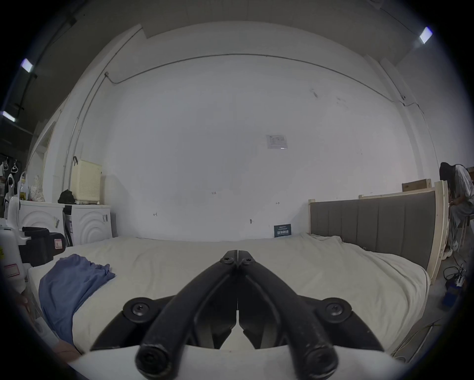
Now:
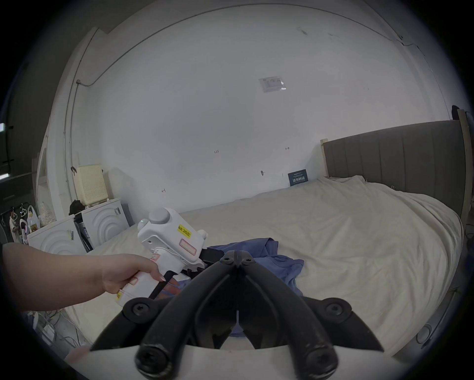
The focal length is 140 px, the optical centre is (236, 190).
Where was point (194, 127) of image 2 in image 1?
[198, 164]
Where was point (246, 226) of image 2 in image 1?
hidden
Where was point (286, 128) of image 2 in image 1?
[279, 185]
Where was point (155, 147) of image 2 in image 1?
[158, 171]
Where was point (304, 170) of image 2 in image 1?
[289, 224]
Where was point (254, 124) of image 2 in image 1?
[253, 176]
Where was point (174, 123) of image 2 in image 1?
[182, 155]
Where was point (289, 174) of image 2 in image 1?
[275, 226]
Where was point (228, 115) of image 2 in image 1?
[231, 163]
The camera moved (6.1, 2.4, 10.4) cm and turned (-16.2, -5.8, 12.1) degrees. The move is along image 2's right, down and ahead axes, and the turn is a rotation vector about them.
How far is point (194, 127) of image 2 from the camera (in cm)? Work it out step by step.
In image 1: (198, 164)
Lens distortion: too large to triangulate
Depth by eye ≈ 114.6 cm
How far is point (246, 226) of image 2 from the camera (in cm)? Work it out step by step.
In image 1: hidden, so can't triangulate
Depth by eye ≈ 62.4 cm
